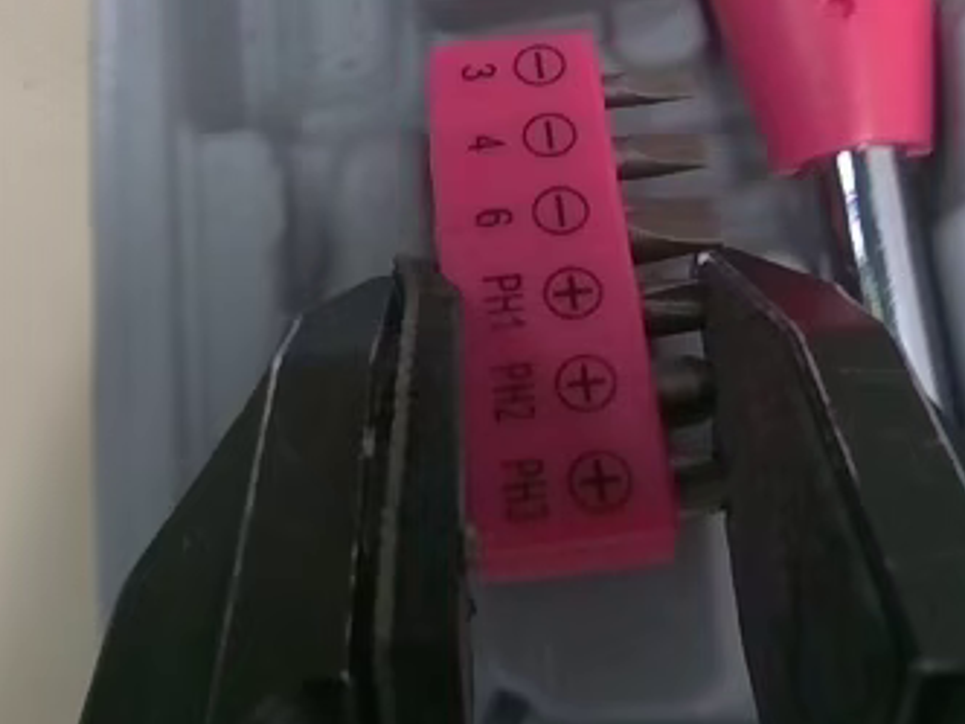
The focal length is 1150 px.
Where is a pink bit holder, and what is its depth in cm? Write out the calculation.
Position in the image: (544, 312)
Edges: (515, 35), (581, 575)
Size in the image = √((581 − 515)² + (575 − 35)²) = 544 px
Real size ≈ 4.9 cm
Distance from the camera = focal length × real size ÷ size in the image = 1150 × 4.9 ÷ 544 = 10.4 cm
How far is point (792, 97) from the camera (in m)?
0.103
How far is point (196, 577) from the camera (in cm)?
6.2
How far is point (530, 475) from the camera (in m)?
0.097
